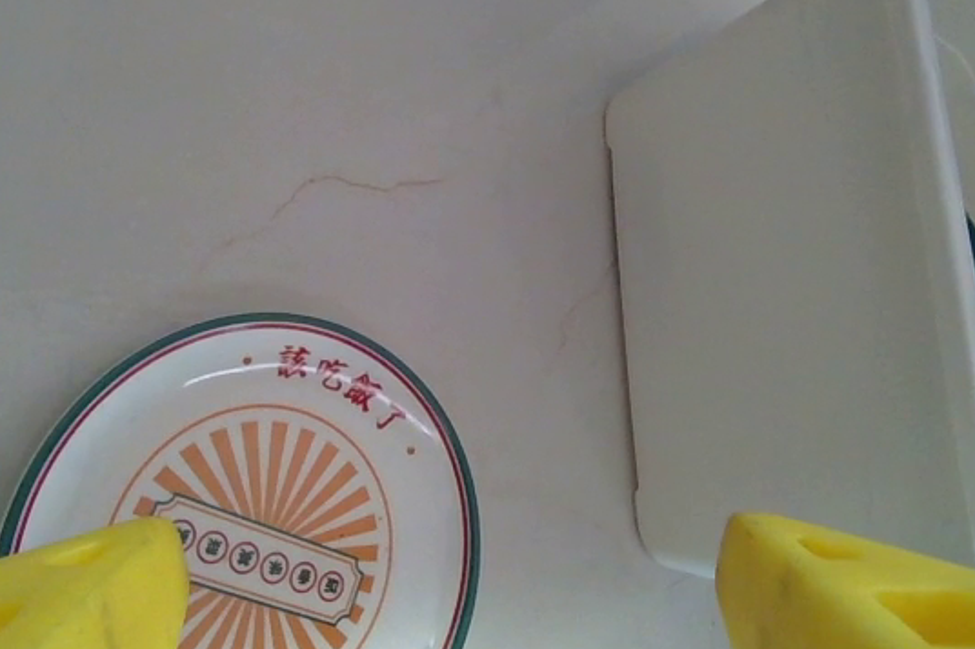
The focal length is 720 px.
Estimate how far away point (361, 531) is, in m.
0.289
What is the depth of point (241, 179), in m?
0.292
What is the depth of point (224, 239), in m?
0.284
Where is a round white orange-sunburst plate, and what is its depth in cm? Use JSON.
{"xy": [302, 464], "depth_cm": 28.0}
